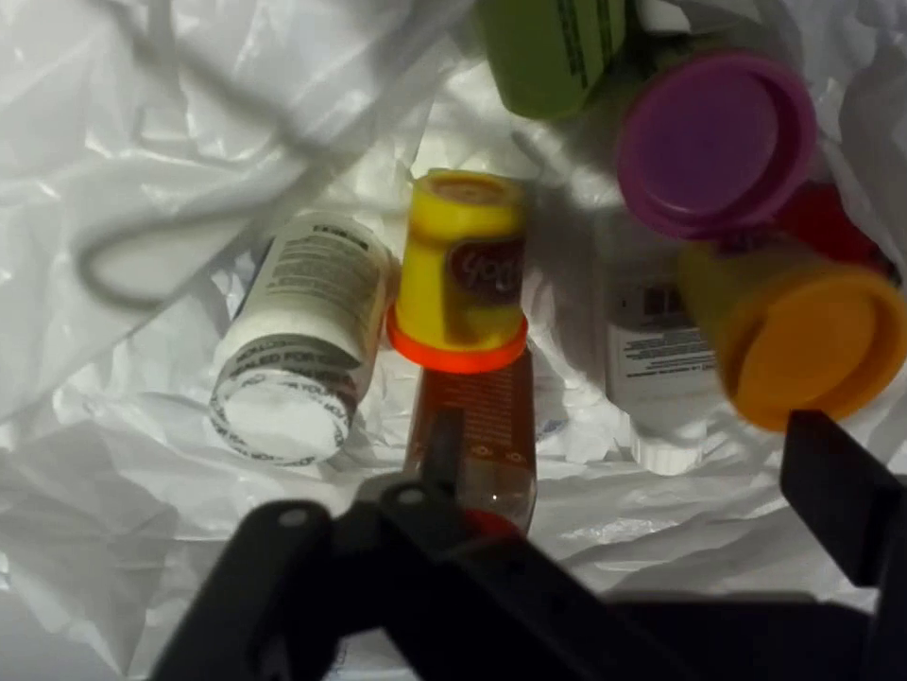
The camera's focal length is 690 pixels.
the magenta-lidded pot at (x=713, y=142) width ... 5.1 centimetres
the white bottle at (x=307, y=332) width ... 4.4 centimetres
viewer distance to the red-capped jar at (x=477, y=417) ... 23.9 centimetres
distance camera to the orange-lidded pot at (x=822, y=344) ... 17.4 centimetres
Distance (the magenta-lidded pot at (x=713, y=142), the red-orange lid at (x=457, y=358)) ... 9.9 centimetres
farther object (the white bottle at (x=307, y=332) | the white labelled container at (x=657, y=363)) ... The white labelled container
